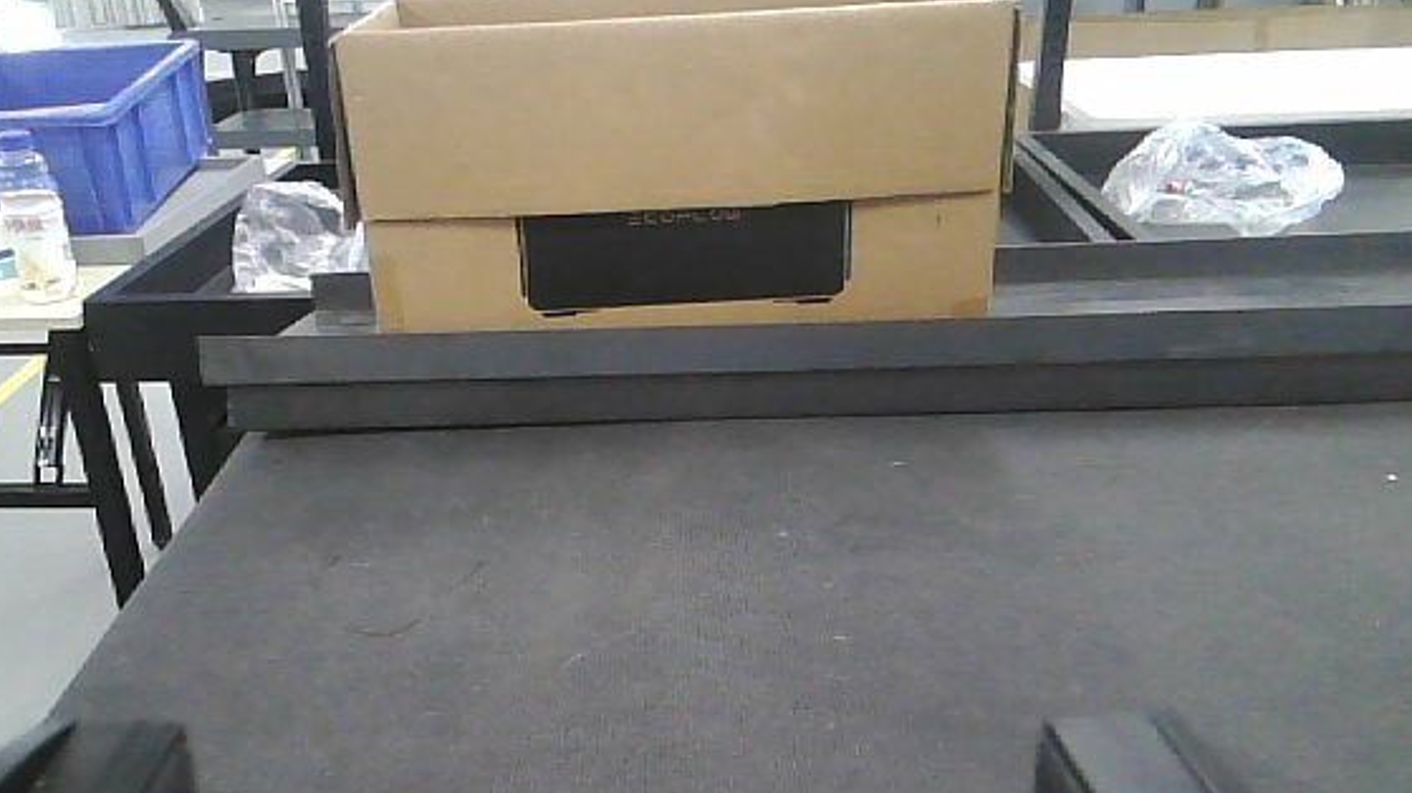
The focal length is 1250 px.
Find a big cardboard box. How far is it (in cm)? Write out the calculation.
Location: (723, 150)
Edges: (353, 161), (1004, 139)
Apparent size = sqrt((1004 - 353)^2 + (161 - 139)^2) = 651 px
Actual size ≈ 44.6 cm
Distance from the camera = focal length * actual size / apparent size = 1250 * 44.6 / 651 = 85.6 cm
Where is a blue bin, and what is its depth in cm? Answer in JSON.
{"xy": [117, 119], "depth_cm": 146.8}
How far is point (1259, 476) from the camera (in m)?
0.813
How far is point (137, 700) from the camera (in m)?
0.662
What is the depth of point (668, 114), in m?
0.846
